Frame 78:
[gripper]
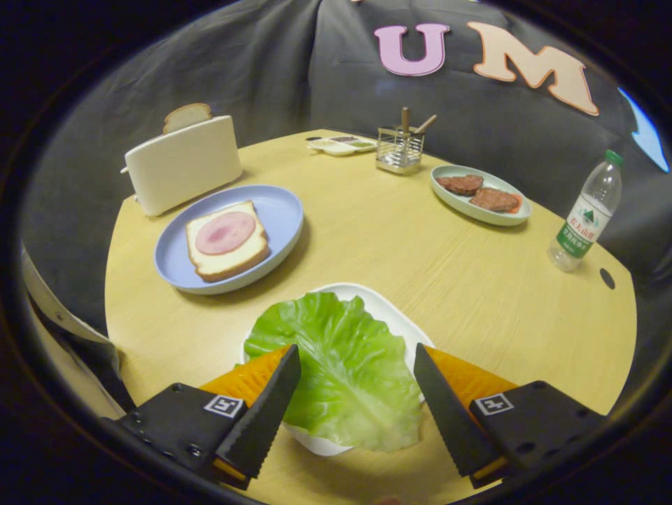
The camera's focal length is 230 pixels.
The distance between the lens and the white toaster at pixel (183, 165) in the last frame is 31.4 cm.
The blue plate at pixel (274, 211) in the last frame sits 31.8 cm from the camera.
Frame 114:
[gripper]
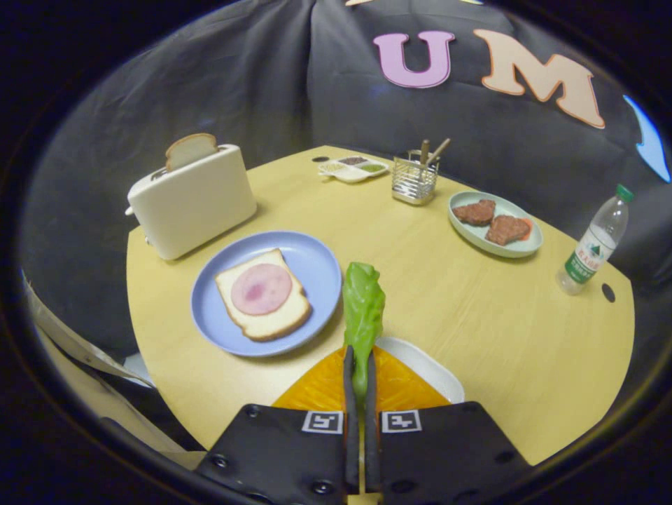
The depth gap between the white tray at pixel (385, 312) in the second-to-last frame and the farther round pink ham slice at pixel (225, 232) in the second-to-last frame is 6.3 cm.
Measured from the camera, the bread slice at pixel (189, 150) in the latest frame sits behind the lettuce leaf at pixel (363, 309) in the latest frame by 13.1 cm.
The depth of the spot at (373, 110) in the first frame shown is 63.2 cm.
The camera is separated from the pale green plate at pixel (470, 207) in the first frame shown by 29.1 cm.
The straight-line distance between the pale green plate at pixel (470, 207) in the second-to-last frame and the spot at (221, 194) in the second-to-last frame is 38.3 cm.
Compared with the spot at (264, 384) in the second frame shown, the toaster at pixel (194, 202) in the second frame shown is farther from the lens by 12.2 cm.
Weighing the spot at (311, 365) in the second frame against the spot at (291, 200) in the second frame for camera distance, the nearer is the spot at (311, 365) in the second frame.
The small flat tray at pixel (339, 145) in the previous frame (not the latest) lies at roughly 54.7 cm from the camera.
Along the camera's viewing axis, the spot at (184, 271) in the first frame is 23.6 cm out.
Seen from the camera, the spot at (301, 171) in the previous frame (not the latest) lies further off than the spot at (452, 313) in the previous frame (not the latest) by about 26.0 cm.
